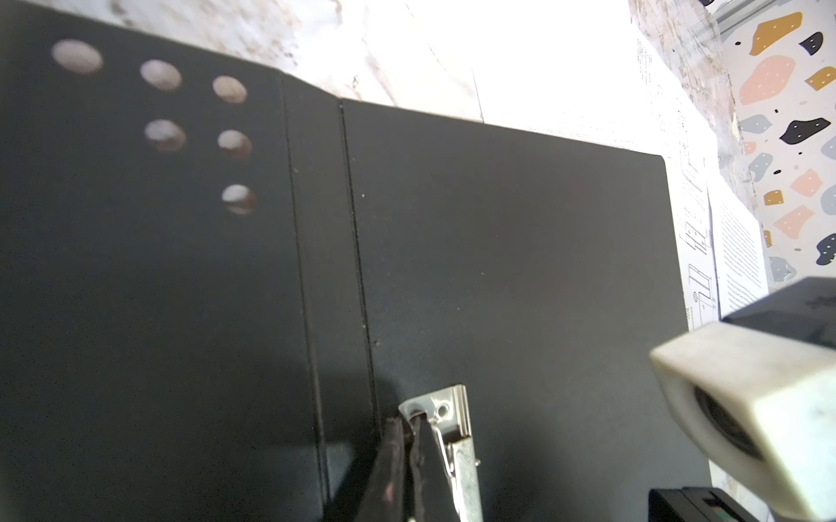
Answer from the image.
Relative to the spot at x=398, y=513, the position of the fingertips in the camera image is higher.
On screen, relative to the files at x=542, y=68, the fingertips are lower.
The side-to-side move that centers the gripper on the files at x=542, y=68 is 8 cm right.
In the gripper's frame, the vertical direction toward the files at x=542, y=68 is up.
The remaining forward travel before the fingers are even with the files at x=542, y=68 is 15 cm.
